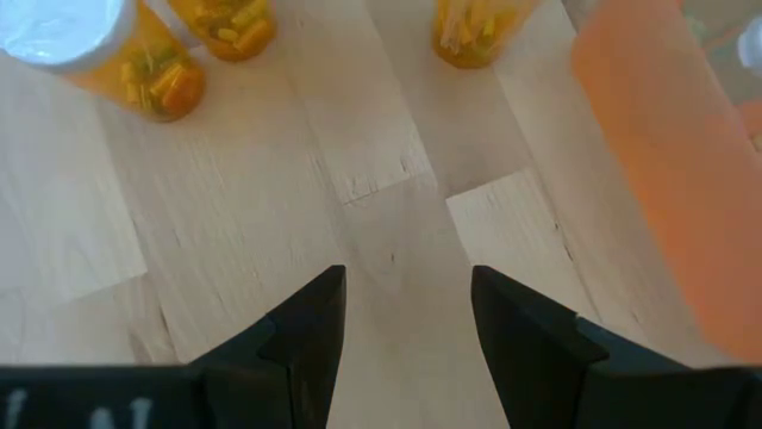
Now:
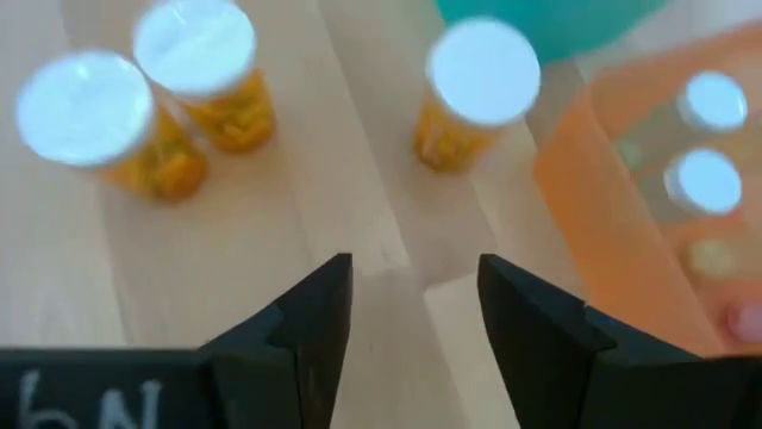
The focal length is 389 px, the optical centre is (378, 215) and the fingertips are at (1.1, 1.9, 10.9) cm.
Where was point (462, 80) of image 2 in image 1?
out of view
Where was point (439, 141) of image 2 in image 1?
[459, 27]
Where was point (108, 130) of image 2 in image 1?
[83, 23]
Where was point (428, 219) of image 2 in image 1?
[449, 123]
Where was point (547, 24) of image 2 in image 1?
out of view
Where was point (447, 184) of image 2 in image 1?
[469, 80]
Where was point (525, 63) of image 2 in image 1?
out of view
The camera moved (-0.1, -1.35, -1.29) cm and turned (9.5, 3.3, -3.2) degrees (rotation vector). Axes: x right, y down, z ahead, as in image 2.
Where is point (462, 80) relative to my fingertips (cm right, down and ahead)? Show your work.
Match in image 1: out of view, so can't triangulate
Depth ≈ 14.7 cm
Right of the camera = (x − centre x) × depth ÷ focal length = (462 − 378) × 14.7 ÷ 389 = 3.2 cm
Down from the camera = (y − centre y) × depth ÷ focal length = (80 − 215) × 14.7 ÷ 389 = -5.1 cm
From the fingertips = (right, down, depth) − fingertips = (3.2, -5.1, 14.7) − (1.1, 1.9, 10.9) = (2.1, -7.0, 3.8) cm
If I closed now, would that point be between the fingertips? no
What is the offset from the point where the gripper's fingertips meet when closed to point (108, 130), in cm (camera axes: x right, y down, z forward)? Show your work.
Match in image 1: (83, 23)
Lens distortion: small
With the camera's turn undone = (83, 23) rotated by (-9.5, -3.3, 3.2) degrees = (78, 75)
Shift in y = 75 − 130 = -55 px
Pixels from centre = 75 − 215 = -140 px
Depth = (focal length × move down − pixels from centre × move ahead) ÷ shift = (389 × (-1.35) − (-140) × (-1.29)) ÷ (-55) = (-525.15 − 180.6) ÷ (-55) = -705.75 ÷ (-55) = 12.8 cm
Right of the camera = (x − centre x) × depth ÷ focal length = (108 − 378) × 12.8 ÷ 389 = -8.9 cm
Down from the camera = (y − centre y) × depth ÷ focal length = (130 − 215) × 12.8 ÷ 389 = -2.8 cm
From the fingertips = (right, down, depth) − fingertips = (-8.9, -2.8, 12.8) − (1.1, 1.9, 10.9) = (-10.0, -4.7, 1.9) cm
If I closed now, would that point be between the fingertips? no
